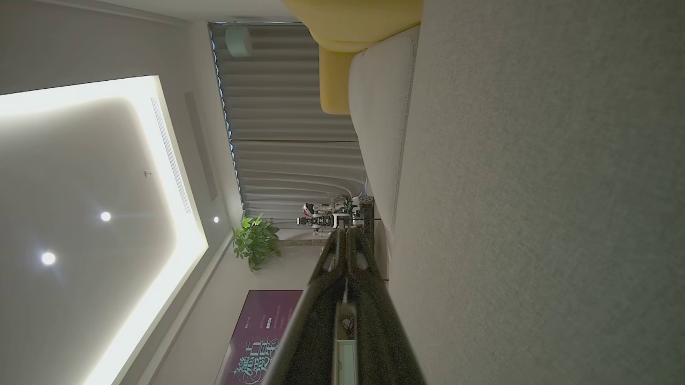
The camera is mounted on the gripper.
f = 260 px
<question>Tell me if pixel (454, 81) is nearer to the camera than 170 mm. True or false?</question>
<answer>false</answer>
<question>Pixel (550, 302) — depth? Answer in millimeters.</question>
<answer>~150 mm</answer>
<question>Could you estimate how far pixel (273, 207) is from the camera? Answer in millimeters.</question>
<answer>~4614 mm</answer>
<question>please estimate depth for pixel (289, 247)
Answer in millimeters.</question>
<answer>~4137 mm</answer>
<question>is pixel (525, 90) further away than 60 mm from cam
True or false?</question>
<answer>true</answer>
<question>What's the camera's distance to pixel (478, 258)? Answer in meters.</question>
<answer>~0.216 m</answer>
